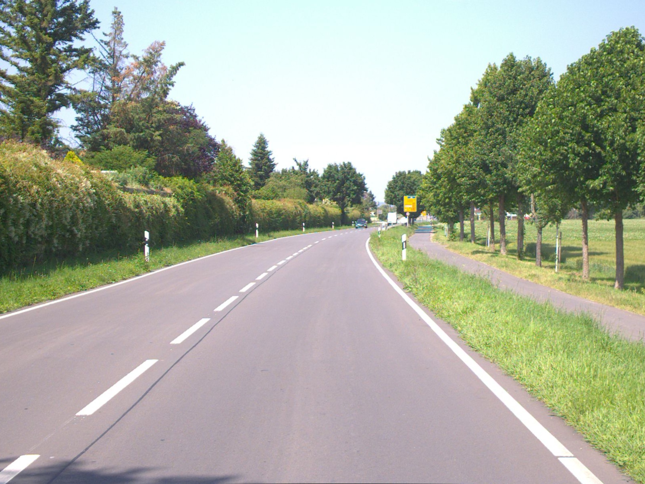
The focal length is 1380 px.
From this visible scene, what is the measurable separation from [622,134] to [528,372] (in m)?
31.6

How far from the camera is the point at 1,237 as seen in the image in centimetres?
3103

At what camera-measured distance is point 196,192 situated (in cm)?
6788

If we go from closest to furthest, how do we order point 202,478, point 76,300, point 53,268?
point 202,478 → point 76,300 → point 53,268

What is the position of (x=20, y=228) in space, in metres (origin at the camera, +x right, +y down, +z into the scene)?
(-7.03, -0.31, 32.20)

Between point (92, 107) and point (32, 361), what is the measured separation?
5771 cm

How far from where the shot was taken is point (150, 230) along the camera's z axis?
51937 millimetres

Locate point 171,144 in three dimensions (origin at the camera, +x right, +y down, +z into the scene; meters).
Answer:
(-7.95, -5.11, 72.99)

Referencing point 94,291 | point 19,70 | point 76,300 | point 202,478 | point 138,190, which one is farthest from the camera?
point 19,70

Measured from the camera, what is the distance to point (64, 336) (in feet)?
57.9

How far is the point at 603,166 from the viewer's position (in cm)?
4476

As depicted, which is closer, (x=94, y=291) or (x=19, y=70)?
(x=94, y=291)

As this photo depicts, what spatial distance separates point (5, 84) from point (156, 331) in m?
53.6

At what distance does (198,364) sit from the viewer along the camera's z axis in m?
14.4

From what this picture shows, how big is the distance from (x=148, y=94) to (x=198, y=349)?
187ft

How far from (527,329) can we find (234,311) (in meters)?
6.88

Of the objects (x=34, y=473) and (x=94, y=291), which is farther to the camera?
(x=94, y=291)

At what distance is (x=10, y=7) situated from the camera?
2778 inches

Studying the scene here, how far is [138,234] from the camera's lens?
158ft

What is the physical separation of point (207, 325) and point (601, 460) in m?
11.0

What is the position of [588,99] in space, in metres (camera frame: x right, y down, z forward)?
(8.59, -4.57, 44.53)

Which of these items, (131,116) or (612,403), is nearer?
(612,403)

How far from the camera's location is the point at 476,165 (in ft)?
247
